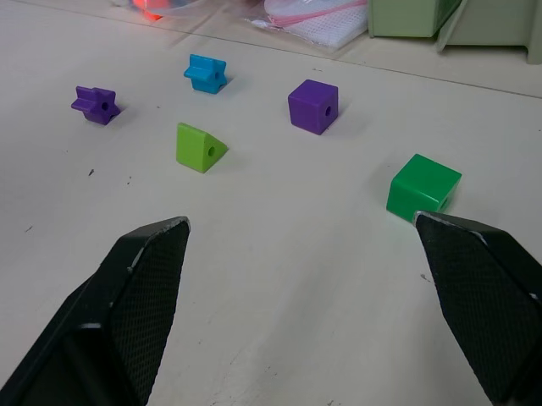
distance camera the spot at (447, 296)
1: 8.7 centimetres 2: 15.3 centimetres 3: 26.7 centimetres

1

distance camera the spot at (195, 18)
1: 46.8 centimetres 2: 23.2 centimetres 3: 190.9 centimetres 4: 94.5 centimetres

1

distance camera the spot at (270, 319)
1: 17.3 centimetres 2: 25.7 centimetres

1

distance camera the spot at (327, 32)
1: 21.5 centimetres 2: 35.3 centimetres

2

distance camera the spot at (282, 292)
1: 12.1 centimetres 2: 18.1 centimetres

2

